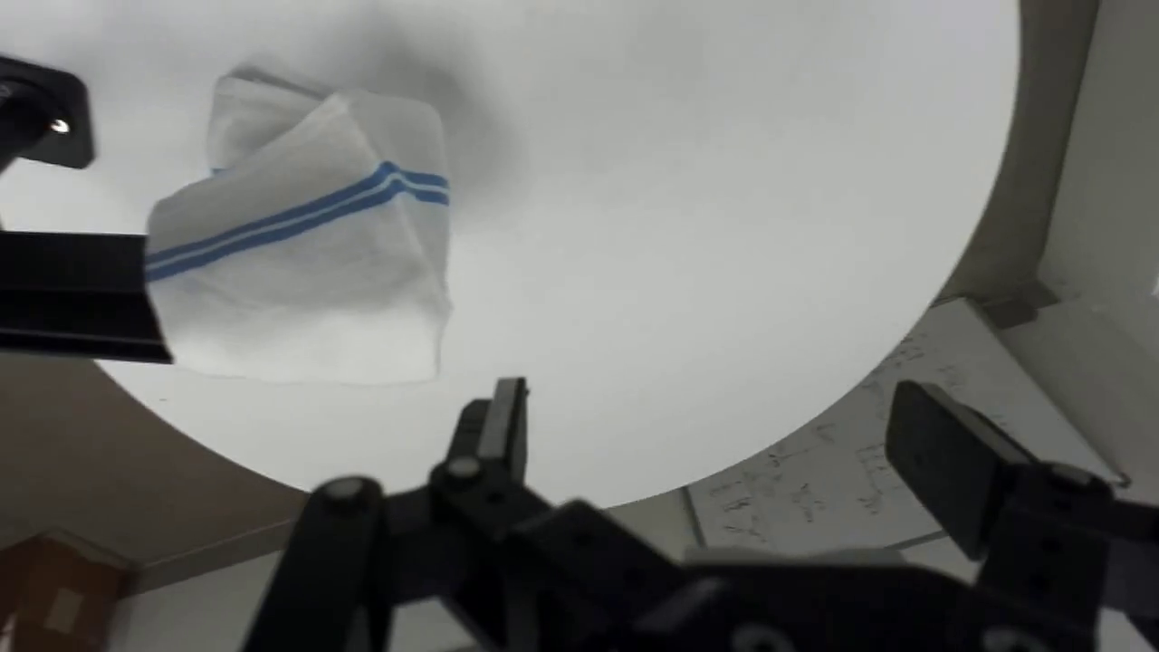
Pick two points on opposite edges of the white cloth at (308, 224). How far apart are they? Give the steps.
Actual size ≈ 17.6 cm
Endpoints: (148, 221), (448, 227)
Apparent size = √((448 − 148)² + (227 − 221)²) = 300 px
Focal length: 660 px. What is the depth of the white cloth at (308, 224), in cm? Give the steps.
Distance from the camera = focal length × actual size ÷ apparent size = 660 × 17.6 ÷ 300 = 38.7 cm
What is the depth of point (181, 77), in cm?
49.6
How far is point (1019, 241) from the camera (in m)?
1.53
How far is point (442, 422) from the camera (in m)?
0.78
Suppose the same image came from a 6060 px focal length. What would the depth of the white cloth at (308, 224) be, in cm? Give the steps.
Distance from the camera = focal length × actual size ÷ apparent size = 6060 × 17.6 ÷ 300 = 355.5 cm
